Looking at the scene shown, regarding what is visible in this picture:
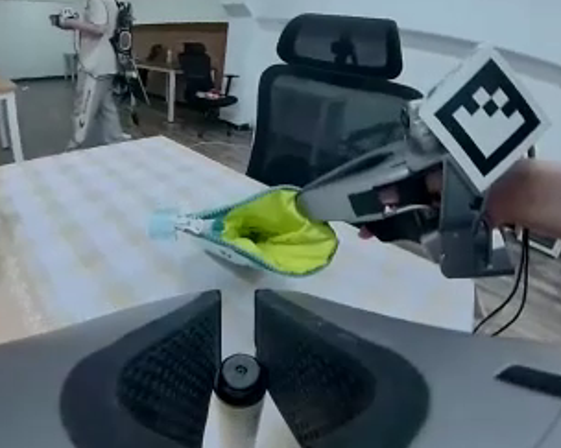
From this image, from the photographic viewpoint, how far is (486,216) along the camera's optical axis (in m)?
0.174

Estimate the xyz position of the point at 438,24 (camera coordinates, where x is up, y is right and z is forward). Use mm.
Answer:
(1647, 1477, 1942)

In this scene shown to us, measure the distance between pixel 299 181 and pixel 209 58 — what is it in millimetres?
3014

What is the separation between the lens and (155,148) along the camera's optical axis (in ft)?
2.064

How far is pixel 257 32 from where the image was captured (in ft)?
9.085

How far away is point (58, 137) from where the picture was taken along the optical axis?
7.499 feet

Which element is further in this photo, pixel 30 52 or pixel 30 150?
pixel 30 52

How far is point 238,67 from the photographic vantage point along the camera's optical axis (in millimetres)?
3055

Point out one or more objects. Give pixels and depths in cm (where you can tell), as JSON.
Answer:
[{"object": "person", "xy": [95, 39]}, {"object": "white pen", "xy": [231, 406], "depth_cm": 10.3}]

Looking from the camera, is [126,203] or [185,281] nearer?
[185,281]

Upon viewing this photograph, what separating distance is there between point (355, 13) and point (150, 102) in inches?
137.75

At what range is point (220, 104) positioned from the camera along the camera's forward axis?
3.008 metres

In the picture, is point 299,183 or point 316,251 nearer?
point 316,251

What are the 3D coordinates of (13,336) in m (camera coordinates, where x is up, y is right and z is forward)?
(-0.124, -0.241, 0.194)

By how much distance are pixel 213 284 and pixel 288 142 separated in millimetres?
627

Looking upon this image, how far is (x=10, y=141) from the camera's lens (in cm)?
189.6

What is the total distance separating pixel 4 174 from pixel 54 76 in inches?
229.41

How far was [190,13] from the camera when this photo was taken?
10.148 ft
